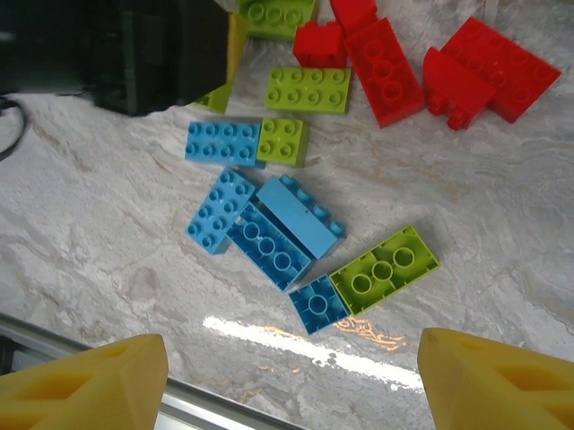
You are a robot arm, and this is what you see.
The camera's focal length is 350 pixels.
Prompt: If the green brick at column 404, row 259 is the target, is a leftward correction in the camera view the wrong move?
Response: yes

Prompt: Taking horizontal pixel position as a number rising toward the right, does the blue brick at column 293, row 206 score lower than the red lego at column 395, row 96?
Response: yes

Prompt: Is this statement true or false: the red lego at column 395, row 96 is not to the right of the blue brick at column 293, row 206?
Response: false

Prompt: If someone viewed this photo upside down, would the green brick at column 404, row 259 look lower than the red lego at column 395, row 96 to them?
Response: no

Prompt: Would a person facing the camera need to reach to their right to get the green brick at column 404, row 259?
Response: no

